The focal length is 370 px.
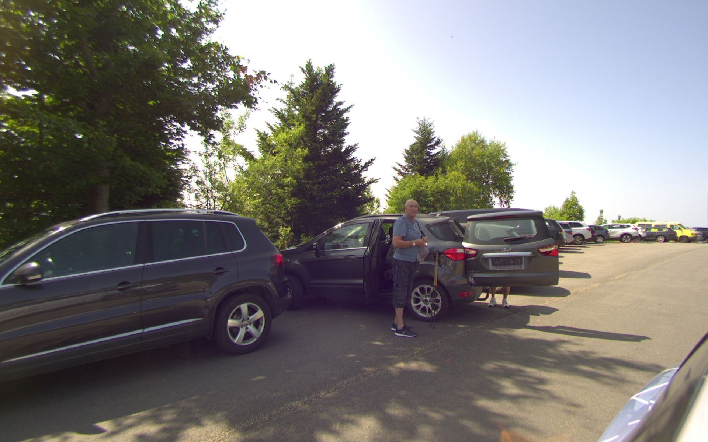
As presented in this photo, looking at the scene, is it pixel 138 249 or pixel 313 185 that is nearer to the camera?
pixel 138 249

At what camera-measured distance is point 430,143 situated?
2917 cm

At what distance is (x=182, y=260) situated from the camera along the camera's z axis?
3859 mm

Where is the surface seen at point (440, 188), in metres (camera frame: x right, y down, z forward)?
(6.08, -1.84, 24.38)

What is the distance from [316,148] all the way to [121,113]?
789 centimetres

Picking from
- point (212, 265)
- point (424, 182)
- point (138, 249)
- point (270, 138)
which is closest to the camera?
point (138, 249)

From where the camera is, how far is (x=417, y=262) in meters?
4.96

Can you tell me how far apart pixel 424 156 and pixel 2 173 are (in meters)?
27.4

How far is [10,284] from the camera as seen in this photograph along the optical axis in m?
2.98

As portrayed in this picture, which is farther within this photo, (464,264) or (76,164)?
(76,164)

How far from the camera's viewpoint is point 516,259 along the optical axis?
5178mm

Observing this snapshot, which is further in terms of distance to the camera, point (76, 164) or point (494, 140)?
point (494, 140)

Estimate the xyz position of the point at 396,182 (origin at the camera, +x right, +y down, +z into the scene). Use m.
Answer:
(3.45, -2.40, 26.55)

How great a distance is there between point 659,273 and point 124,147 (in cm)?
1439

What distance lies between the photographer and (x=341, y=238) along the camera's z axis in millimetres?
7742

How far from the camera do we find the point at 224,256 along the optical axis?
423 centimetres

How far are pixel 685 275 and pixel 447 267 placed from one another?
9.98 m

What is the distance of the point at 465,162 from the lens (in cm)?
2801

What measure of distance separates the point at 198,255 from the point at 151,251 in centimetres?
48

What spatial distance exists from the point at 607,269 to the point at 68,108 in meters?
14.5

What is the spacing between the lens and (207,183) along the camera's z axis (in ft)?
31.4

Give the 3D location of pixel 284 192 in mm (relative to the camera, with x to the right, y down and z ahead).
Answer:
(-2532, -923, 14318)

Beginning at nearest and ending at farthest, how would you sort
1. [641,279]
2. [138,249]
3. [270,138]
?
[138,249], [641,279], [270,138]
